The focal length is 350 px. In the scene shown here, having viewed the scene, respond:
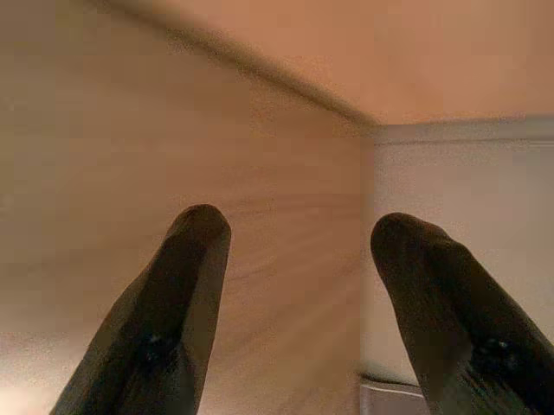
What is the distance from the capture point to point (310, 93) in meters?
0.405

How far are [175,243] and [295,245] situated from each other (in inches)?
14.40

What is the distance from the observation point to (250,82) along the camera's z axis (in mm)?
313

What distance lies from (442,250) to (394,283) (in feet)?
0.079

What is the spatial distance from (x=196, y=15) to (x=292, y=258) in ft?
0.948

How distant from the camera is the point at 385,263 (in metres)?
0.099

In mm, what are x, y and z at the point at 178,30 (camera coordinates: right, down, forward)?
(-69, -118, 236)

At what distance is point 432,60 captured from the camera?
0.300m

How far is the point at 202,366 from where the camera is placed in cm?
7.3

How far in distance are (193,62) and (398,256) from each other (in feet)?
0.727

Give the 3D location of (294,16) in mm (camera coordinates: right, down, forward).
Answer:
(9, -117, 217)

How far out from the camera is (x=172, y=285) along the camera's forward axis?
64 mm

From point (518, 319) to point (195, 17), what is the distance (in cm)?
23.3

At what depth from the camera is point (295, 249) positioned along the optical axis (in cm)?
43.8

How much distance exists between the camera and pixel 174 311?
0.060 metres

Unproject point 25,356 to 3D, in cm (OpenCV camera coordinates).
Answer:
(-12.8, 7.6, 17.6)

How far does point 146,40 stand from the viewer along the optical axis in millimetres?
220
